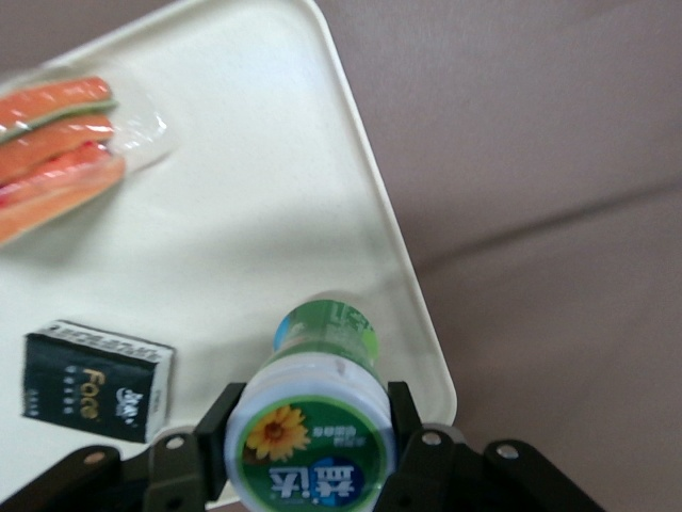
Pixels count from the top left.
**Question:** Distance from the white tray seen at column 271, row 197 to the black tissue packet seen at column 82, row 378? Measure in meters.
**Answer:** About 0.141 m.

